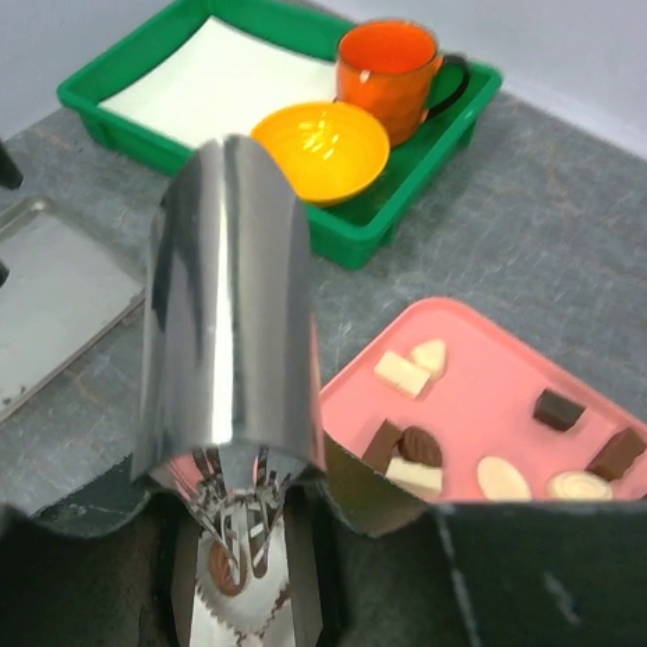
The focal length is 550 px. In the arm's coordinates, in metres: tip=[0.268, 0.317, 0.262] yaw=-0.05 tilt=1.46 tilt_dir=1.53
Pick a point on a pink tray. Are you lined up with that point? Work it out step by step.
Pink tray: pixel (476, 407)
Spot straight below the gripper: (241, 407)
Offset right in the picture ≈ 0.147 m
Offset up in the picture ≈ 0.105 m
Picture right, in the arm's axes = (cos(yaw), sin(yaw)) = (cos(-0.05), sin(-0.05)) = (0.999, -0.050)
Picture up, in the arm's axes = (-sin(yaw), cos(yaw)) = (0.050, 0.999)
Move = offset right * picture right + offset up * picture up = 0.147 * (0.999, -0.050) + 0.105 * (0.050, 0.999) = (0.152, 0.098) m
Goal = tip + move = (0.268, 0.317) + (0.152, 0.098) = (0.420, 0.415) m
Length of the move = sqrt(0.152^2 + 0.098^2) = 0.181 m
Lined up (within 0.02 m)? 0.181 >= 0.02, so no
